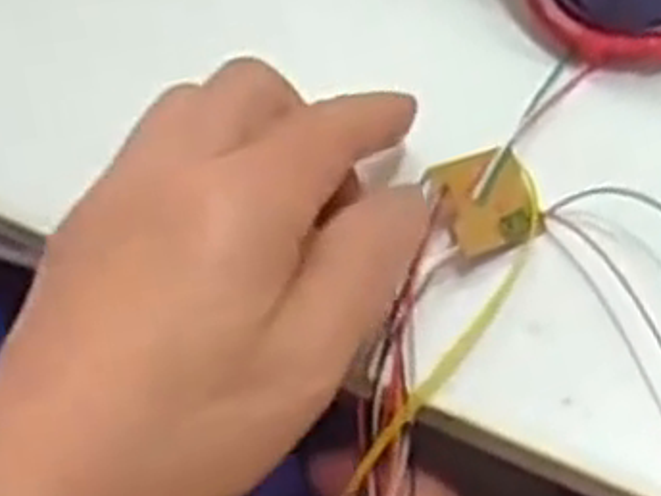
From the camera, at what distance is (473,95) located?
0.36m

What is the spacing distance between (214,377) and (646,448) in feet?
0.38

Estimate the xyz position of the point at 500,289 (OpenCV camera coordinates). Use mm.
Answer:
(43, 11, 333)

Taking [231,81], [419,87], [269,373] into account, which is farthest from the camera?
[419,87]

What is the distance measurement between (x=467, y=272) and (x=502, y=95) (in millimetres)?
52

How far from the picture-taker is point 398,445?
328 mm

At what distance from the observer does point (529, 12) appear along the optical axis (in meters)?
0.36

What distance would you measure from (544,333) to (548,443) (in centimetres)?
2.8

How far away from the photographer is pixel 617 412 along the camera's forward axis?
0.32 metres

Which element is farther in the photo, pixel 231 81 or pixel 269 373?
pixel 231 81

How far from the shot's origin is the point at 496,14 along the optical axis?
0.37m

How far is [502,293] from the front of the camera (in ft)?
1.09

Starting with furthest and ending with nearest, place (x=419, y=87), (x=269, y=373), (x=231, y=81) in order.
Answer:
(x=419, y=87) > (x=231, y=81) > (x=269, y=373)

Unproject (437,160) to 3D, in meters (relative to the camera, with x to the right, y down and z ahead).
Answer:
(0.028, -0.023, 0.346)

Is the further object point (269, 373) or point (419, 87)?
point (419, 87)

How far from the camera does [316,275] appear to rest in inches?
11.16

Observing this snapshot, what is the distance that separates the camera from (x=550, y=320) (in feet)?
1.08

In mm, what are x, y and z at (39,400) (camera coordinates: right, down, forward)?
(-57, 30, 265)

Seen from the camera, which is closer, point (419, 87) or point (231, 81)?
point (231, 81)

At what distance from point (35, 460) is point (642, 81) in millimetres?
193

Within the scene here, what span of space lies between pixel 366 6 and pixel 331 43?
0.050ft

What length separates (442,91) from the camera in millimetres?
362

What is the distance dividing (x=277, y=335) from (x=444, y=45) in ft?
0.42
